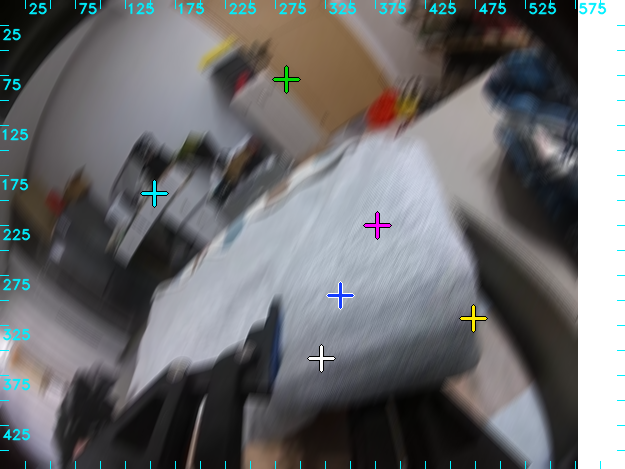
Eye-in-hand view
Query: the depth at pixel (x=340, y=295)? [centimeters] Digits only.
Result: 8.7
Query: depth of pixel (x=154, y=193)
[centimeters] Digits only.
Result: 134.7
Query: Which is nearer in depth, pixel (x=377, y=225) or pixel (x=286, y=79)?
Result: pixel (x=377, y=225)
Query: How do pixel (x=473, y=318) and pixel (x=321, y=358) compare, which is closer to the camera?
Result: pixel (x=473, y=318)
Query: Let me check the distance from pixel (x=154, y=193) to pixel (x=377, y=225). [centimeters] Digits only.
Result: 168.1
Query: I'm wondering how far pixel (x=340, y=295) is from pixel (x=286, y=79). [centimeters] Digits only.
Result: 202.7
